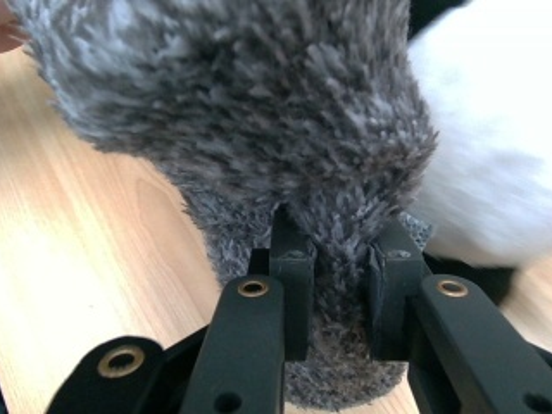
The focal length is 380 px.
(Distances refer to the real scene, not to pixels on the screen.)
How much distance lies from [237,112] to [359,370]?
6.9cm

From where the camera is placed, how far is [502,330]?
58 millimetres

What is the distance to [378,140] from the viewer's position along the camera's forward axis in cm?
7.1

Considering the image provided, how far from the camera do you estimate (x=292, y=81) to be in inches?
2.60

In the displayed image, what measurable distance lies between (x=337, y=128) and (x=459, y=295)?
39mm

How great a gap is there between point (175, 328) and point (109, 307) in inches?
1.74

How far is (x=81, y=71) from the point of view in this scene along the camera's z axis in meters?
0.065

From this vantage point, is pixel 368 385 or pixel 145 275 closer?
pixel 368 385

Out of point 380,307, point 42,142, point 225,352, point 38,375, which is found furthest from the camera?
point 42,142

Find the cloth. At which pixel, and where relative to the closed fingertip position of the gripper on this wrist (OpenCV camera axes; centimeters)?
(263, 111), offset (-1.8, -2.4, -4.2)

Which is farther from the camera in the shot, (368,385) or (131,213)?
(131,213)

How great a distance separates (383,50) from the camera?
0.220 ft

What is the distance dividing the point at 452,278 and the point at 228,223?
0.055 m

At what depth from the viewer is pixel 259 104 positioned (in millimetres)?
69

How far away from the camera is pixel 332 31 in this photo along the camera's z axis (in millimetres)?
62

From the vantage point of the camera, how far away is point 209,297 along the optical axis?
0.222 metres

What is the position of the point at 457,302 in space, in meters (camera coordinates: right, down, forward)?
(0.033, 0.017, 0.065)

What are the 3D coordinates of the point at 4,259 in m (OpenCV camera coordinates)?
(-0.177, 0.034, 0.255)
